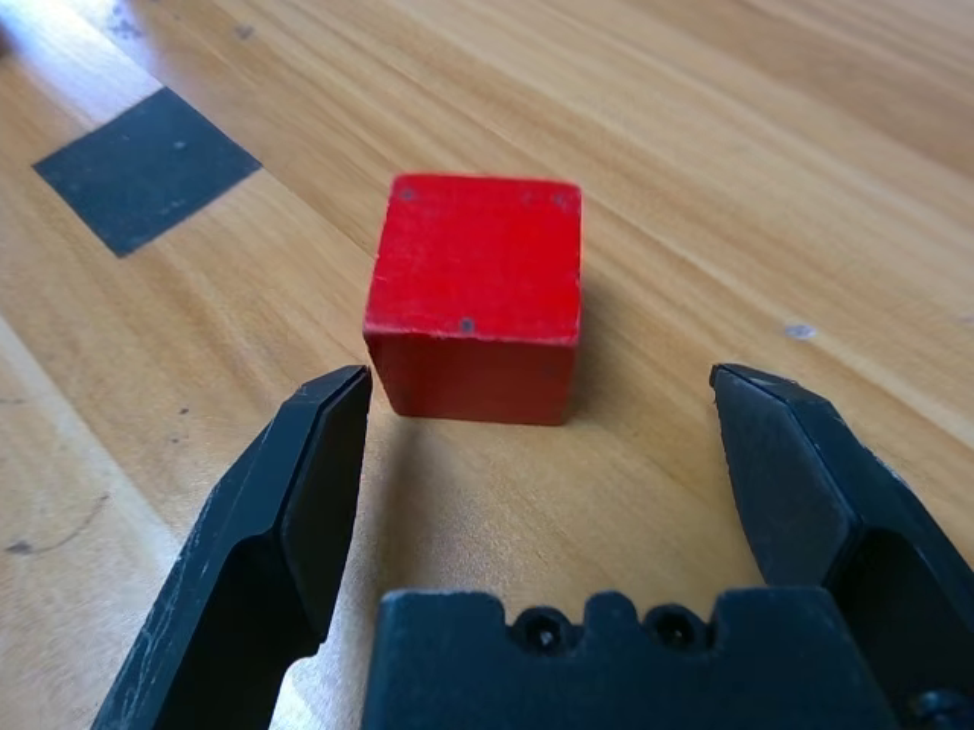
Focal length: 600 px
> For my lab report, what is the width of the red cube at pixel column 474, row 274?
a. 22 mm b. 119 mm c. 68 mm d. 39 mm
d
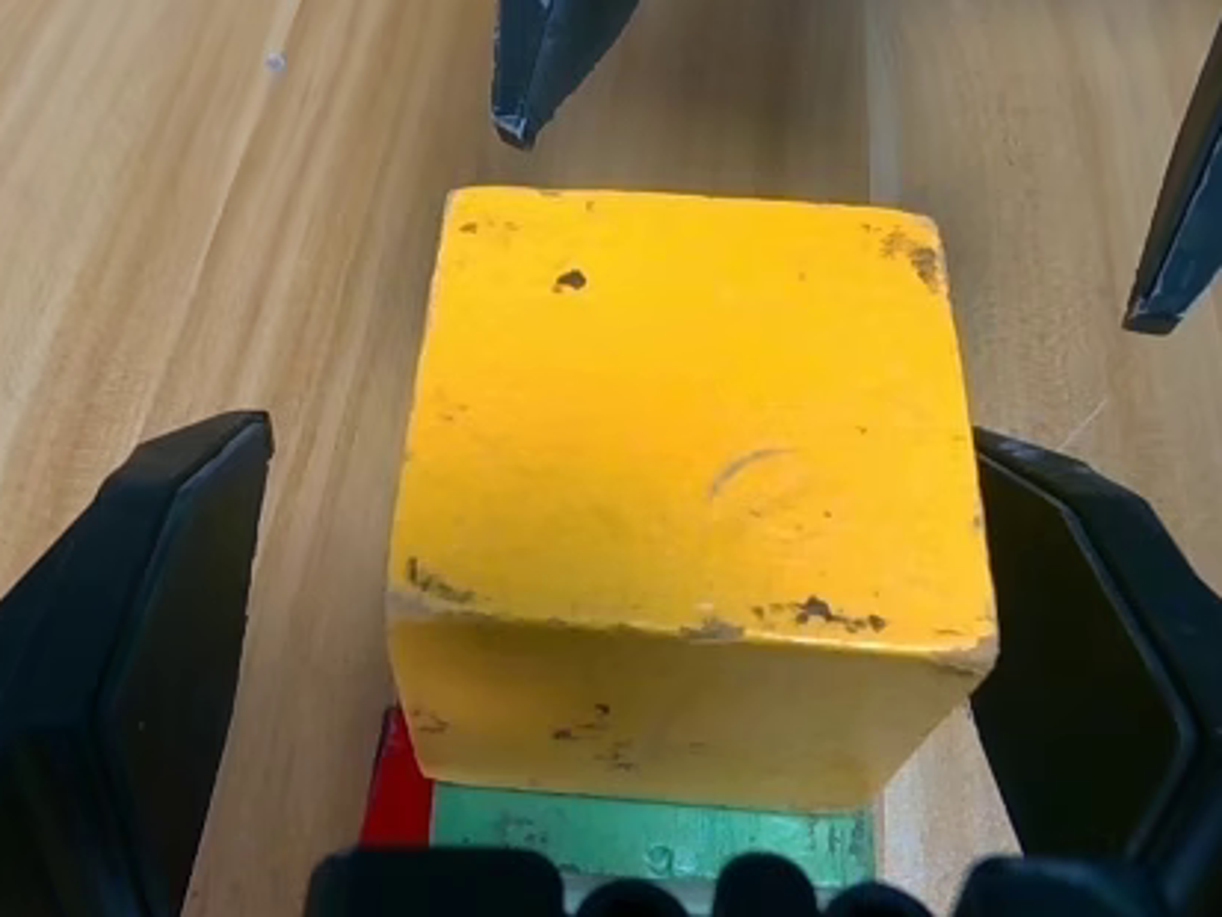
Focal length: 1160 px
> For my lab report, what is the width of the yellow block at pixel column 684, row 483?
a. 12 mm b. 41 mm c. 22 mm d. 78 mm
b
